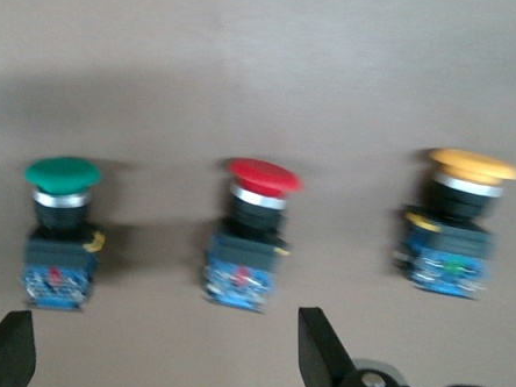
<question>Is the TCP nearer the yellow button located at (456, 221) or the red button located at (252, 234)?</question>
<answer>the red button</answer>
